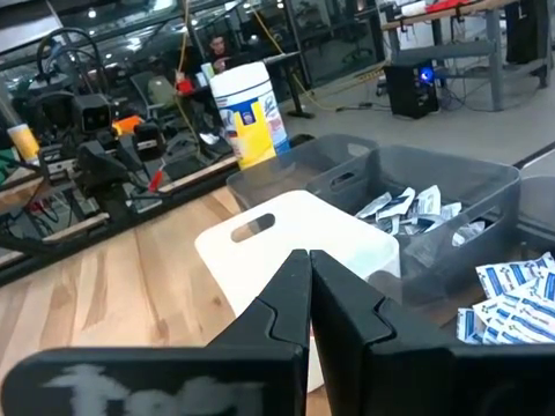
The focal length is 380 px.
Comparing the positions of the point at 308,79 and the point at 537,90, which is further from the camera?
the point at 308,79

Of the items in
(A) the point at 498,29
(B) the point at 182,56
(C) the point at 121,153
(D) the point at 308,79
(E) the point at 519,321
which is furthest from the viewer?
(D) the point at 308,79

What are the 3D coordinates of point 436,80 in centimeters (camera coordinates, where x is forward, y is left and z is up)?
(350.9, -149.3, 120.1)

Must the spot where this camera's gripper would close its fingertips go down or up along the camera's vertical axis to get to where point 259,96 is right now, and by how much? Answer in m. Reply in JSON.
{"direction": "up", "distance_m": 0.214}

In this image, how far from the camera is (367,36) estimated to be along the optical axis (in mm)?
4811

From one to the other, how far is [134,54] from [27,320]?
13.940 ft

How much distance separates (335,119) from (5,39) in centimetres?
358.4

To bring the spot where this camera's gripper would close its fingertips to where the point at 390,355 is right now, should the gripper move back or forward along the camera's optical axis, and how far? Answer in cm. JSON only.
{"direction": "back", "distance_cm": 5.5}

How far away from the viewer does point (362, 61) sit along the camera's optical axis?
16.087 ft

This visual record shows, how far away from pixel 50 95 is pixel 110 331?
362mm

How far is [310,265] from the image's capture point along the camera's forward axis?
0.309ft

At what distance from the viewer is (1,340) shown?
50.6cm

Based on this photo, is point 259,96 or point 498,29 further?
point 498,29

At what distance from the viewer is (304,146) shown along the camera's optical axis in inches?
23.76

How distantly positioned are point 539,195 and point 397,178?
0.599ft

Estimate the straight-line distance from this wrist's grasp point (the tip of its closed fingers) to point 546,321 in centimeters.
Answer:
22.1

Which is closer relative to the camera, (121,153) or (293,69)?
(121,153)

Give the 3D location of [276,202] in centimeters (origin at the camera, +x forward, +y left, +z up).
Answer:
(44.4, 0.1, 0.6)

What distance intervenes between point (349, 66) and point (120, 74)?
278.6 cm

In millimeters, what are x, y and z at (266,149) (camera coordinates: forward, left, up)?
(691, 20, 107)

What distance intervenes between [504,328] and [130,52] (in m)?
4.640

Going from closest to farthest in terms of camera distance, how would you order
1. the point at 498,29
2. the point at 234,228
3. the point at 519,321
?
the point at 519,321, the point at 234,228, the point at 498,29

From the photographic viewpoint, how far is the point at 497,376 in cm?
3.4

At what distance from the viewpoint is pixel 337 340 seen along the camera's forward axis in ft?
0.253

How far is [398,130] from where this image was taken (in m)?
3.382

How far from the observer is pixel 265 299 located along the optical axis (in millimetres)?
74

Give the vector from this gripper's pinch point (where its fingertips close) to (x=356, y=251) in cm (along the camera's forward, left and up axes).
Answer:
(25.4, -6.5, -2.4)
